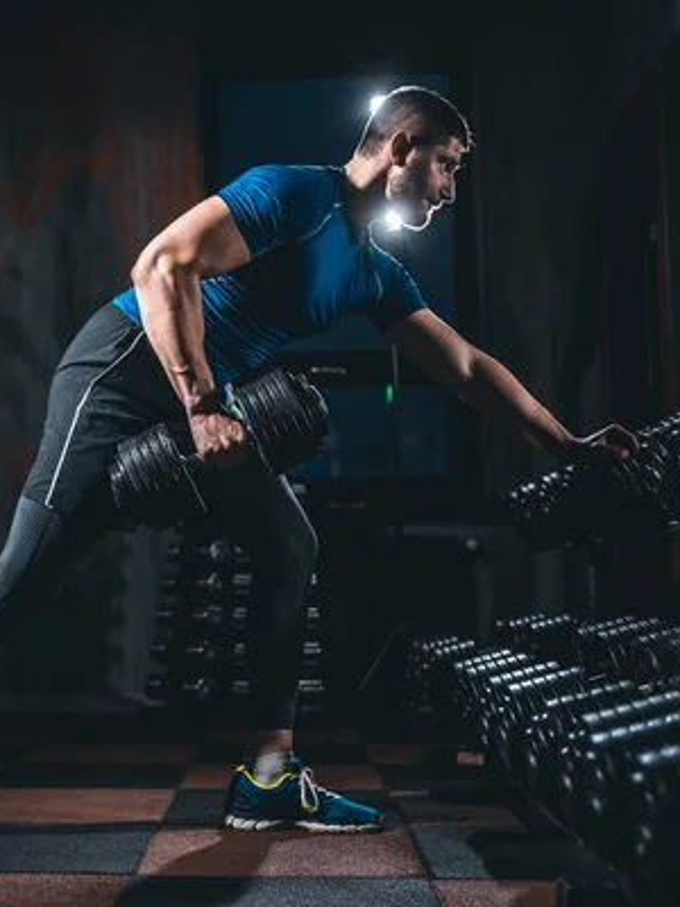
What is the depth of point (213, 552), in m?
3.932
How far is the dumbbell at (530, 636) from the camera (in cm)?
232.6
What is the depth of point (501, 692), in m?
1.872
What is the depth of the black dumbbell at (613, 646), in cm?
199.9
